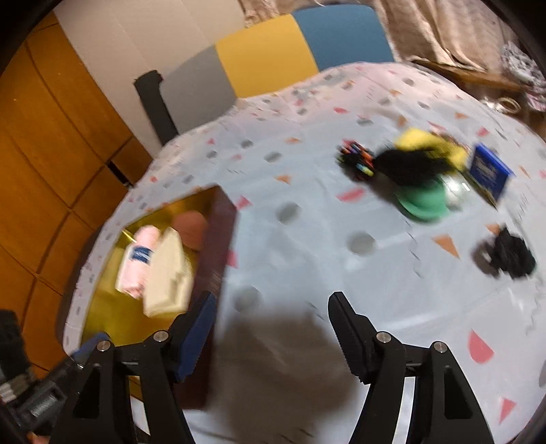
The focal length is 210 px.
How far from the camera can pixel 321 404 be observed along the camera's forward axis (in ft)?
0.411

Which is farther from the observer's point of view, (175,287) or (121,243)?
(121,243)

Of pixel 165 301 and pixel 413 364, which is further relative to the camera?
pixel 165 301

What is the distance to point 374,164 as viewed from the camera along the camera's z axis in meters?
0.226

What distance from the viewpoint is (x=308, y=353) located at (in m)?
0.158

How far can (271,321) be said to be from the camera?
7.42 inches

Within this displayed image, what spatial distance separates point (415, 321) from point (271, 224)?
0.196 m

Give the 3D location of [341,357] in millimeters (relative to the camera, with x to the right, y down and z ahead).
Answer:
(58, 98, 146)

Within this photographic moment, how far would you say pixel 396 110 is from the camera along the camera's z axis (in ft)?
1.021

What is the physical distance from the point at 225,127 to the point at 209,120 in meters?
0.422

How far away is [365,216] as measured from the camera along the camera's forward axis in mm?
223

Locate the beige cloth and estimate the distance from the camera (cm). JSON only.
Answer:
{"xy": [167, 277], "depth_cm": 23.8}

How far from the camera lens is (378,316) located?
155 millimetres

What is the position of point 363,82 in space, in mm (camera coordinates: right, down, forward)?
(249, -420, 411)

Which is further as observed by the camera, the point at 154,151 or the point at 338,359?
the point at 154,151

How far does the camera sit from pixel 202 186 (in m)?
0.407

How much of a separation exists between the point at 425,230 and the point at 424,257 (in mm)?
34

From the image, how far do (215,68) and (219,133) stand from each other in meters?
0.486

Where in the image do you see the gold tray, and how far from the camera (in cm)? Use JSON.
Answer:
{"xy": [102, 318], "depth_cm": 27.8}
